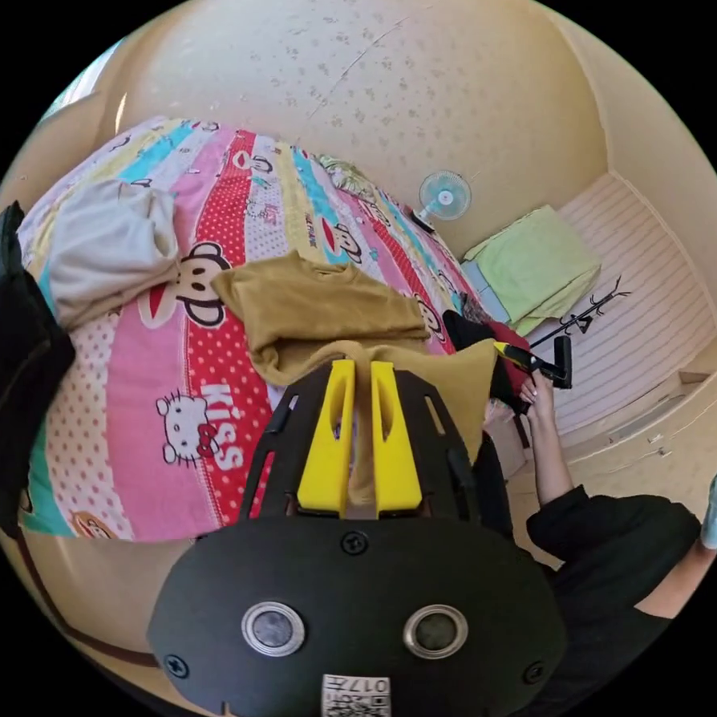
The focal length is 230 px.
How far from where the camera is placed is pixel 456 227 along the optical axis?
1.937m

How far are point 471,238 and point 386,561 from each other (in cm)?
275.4

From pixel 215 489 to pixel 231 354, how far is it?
0.185 metres

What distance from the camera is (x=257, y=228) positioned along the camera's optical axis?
477 millimetres

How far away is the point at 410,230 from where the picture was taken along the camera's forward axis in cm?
126.0

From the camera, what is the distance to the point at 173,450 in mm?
198

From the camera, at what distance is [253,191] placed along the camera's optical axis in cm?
54.5

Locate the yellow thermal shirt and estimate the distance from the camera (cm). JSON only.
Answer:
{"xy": [322, 307], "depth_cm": 41.5}

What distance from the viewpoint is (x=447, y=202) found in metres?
1.311

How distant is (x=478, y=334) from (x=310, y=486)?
908 millimetres

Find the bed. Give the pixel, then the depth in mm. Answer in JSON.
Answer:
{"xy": [217, 215], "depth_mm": 421}

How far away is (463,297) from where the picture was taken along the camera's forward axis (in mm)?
1084

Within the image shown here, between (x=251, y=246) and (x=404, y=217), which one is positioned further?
(x=404, y=217)

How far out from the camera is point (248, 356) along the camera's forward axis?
12.49 inches

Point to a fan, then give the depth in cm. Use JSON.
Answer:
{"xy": [444, 196], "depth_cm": 129.1}

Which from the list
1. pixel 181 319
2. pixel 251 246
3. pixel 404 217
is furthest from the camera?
pixel 404 217

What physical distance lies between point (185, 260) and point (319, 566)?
49.4 centimetres

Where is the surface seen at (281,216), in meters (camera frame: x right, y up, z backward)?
(-0.222, 0.406, -0.555)

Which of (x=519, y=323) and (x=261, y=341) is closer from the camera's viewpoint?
(x=261, y=341)

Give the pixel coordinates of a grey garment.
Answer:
[109,243]

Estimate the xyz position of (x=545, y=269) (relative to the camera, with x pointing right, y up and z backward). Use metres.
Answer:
(1.838, 0.902, -1.676)
